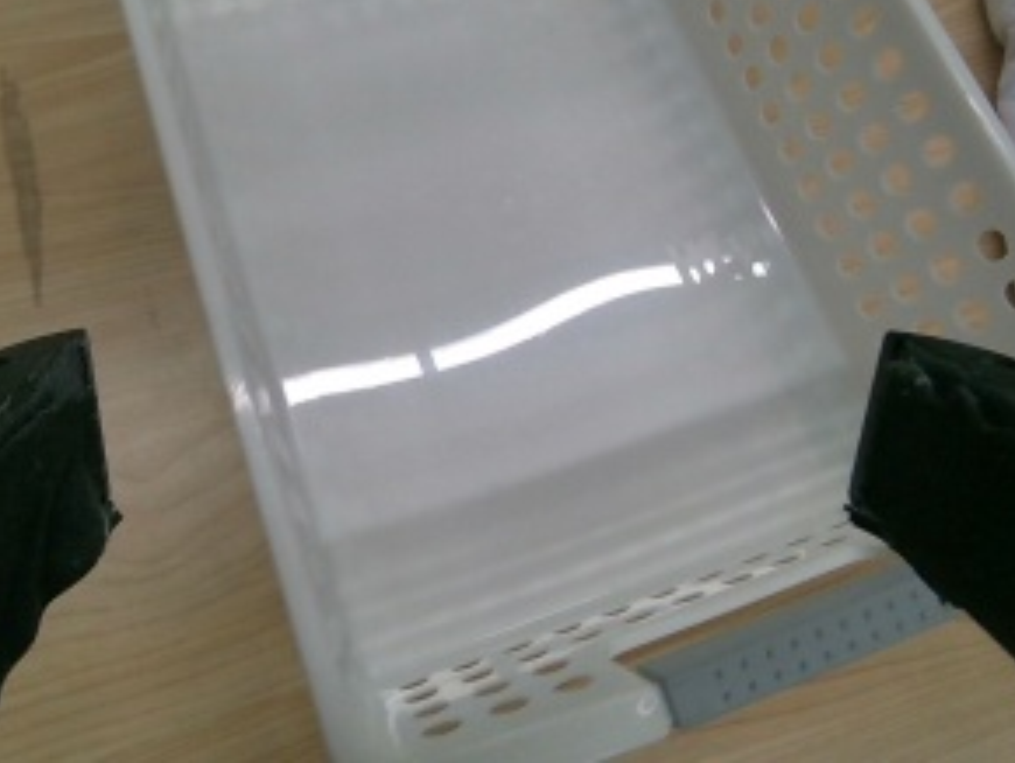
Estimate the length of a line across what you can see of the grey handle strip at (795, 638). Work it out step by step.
Actual span ≈ 1.5 cm
Edge pixels: (782, 607), (812, 678)
Span in pixels = √((812 - 782)² + (678 - 607)²) = 77 px
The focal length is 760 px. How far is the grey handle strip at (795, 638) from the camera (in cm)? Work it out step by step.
Distance = focal length · actual span / span in pixels = 760 · 1.5 / 77 = 14.8 cm
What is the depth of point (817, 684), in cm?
23.3
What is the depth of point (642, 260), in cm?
27.0
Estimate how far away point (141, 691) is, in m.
0.219
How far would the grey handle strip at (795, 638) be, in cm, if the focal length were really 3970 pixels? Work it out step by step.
Distance = focal length · actual span / span in pixels = 3970 · 1.5 / 77 = 77.3 cm
